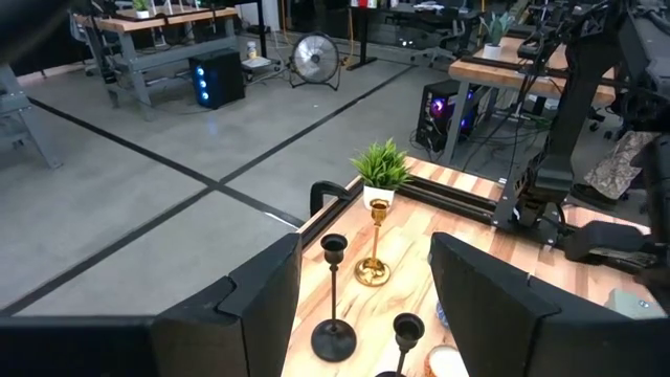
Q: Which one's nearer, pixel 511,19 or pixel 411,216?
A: Of pixel 511,19 and pixel 411,216, the one in front from the camera's view is pixel 411,216.
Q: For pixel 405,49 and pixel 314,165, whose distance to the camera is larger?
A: Depth comparison of pixel 405,49 and pixel 314,165: the farther is pixel 405,49.
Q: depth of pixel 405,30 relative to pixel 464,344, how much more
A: How much farther pixel 405,30 is than pixel 464,344 from the camera: 5.16 m.
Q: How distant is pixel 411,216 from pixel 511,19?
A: A string stretched from pixel 511,19 to pixel 411,216 would measure 1.83 m.
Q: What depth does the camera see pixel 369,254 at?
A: Pixel 369,254 is at a depth of 0.71 m.
